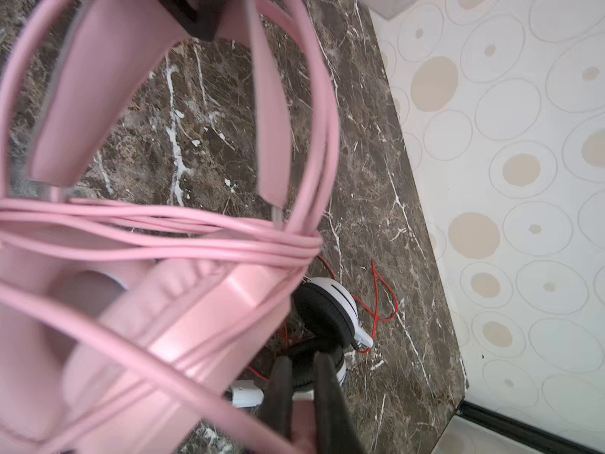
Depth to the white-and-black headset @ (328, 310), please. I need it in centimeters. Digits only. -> 32.5
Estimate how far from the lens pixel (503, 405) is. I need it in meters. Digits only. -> 0.620
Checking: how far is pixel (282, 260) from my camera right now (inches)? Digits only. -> 4.0
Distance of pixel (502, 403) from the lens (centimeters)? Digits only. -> 62.1
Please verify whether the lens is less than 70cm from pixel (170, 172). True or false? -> True
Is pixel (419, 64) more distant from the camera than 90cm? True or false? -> False
